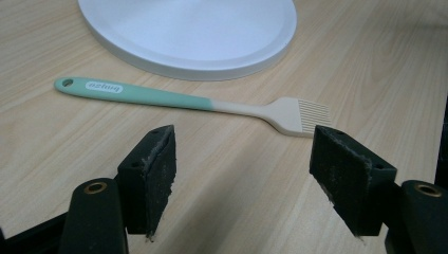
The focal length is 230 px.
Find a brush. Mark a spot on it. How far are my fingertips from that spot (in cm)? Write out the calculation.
Where the fingertips would meet: pixel (243, 142), depth ≈ 11.4 cm
Brush: pixel (174, 97), depth ≈ 16.5 cm
Forward = object depth - fingertip depth = 16.5 - 11.4 = 5.1 cm
Right of the fingertips ≈ -4.5 cm
Down from the fingertips ≈ -2.8 cm
Distance = √(forward² + right² + down²) = √(5.1² + (-4.5)² + (-2.8)²) = 7.4 cm
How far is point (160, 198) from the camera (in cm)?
7.9
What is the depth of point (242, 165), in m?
0.155
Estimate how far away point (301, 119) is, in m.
0.175
